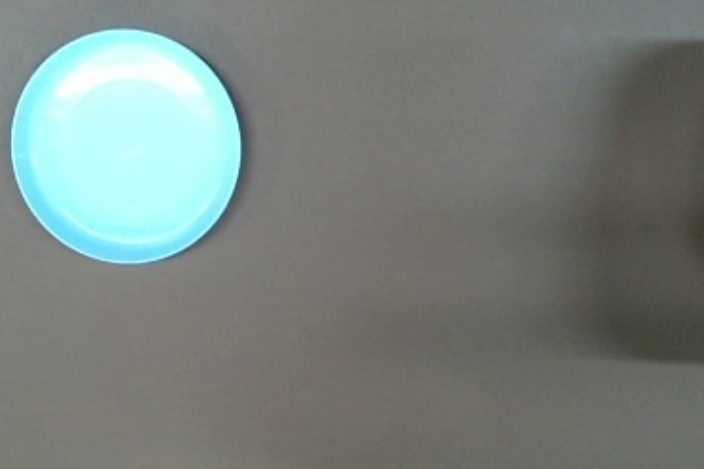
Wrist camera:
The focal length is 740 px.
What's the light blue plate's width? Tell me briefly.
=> 0.183 m
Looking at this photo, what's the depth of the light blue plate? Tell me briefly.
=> About 0.590 m from the camera.
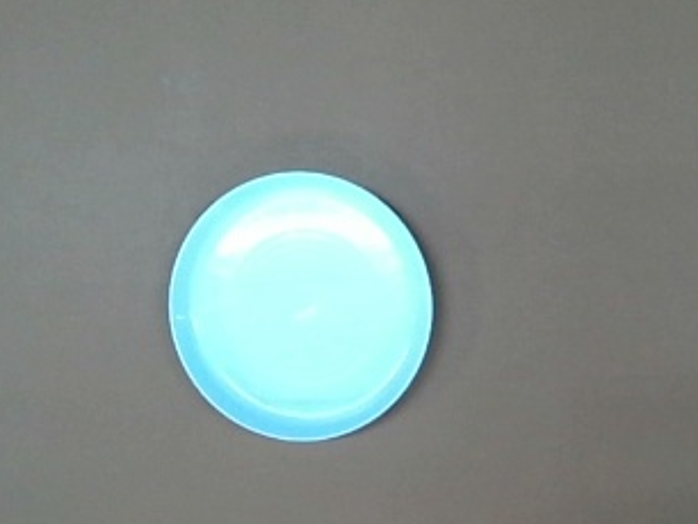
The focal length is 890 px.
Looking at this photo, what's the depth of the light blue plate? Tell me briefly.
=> About 0.617 m from the camera.
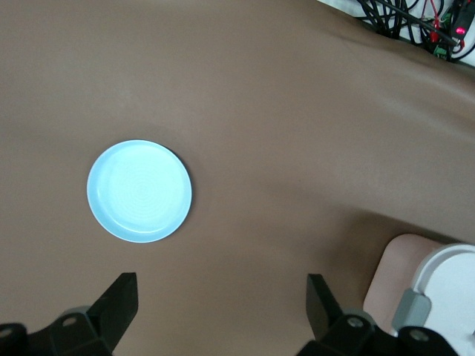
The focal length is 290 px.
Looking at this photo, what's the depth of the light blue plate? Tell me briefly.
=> About 0.518 m from the camera.
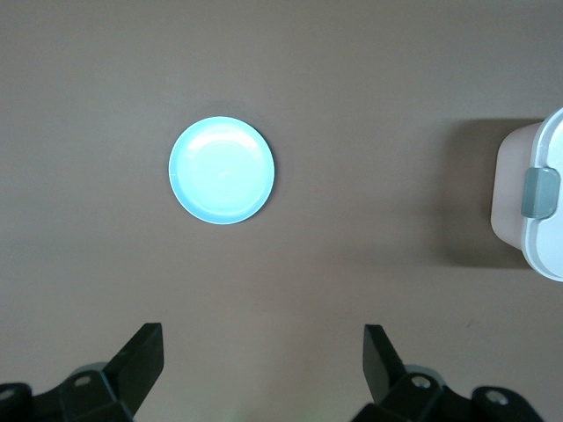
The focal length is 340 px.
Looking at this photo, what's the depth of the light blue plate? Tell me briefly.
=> About 0.596 m from the camera.
